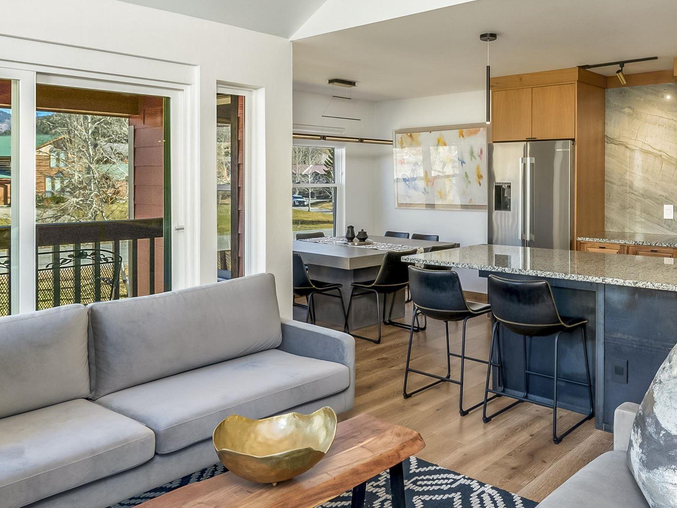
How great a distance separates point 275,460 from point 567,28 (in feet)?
10.5

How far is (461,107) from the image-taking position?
680cm

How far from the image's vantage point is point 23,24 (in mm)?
3363

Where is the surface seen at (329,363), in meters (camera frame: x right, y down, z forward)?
(-0.02, 0.58, 3.44)

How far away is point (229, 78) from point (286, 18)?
0.57 m

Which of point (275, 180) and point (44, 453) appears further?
point (275, 180)

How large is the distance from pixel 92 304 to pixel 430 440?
180cm

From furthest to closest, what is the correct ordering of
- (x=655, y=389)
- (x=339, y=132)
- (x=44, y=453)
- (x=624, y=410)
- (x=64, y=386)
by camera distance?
(x=339, y=132) > (x=64, y=386) > (x=44, y=453) > (x=624, y=410) > (x=655, y=389)

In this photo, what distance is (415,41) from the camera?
169 inches

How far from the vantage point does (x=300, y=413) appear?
9.04ft

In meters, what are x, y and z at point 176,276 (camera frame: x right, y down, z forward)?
(-1.00, 0.12, 4.22)

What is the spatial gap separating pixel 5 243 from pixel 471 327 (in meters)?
3.67

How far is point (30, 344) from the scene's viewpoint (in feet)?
9.81

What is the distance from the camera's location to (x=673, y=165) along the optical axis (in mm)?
4988

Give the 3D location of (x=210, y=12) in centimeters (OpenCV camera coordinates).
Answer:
(-79, -155, 392)

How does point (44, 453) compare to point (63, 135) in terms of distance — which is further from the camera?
point (63, 135)

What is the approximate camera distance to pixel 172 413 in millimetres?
2835

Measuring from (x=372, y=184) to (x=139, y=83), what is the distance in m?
4.33

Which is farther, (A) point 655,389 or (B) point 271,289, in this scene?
(B) point 271,289

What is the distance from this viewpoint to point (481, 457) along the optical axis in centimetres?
300

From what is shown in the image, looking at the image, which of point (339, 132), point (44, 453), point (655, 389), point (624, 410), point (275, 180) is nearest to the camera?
point (655, 389)

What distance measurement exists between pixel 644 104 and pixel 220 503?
195 inches

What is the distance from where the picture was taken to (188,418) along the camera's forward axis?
2.79 m
